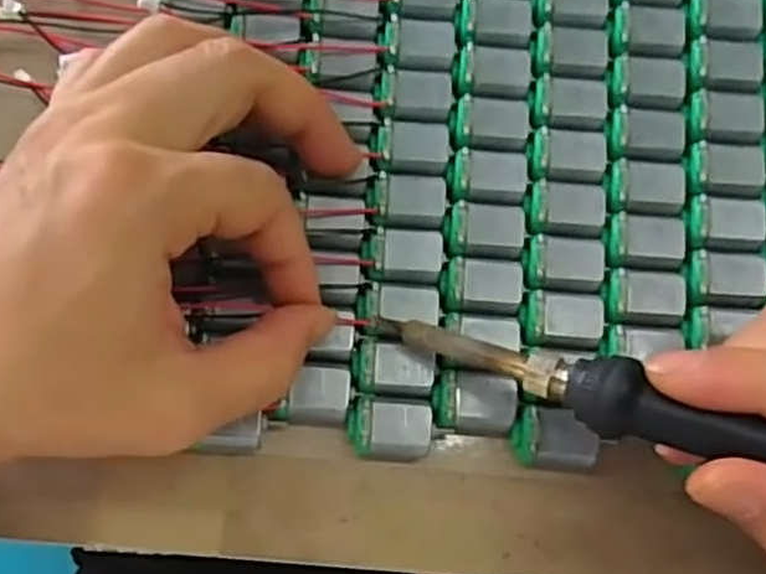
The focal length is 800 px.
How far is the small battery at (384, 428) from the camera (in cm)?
26.5
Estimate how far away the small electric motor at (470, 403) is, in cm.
26.6
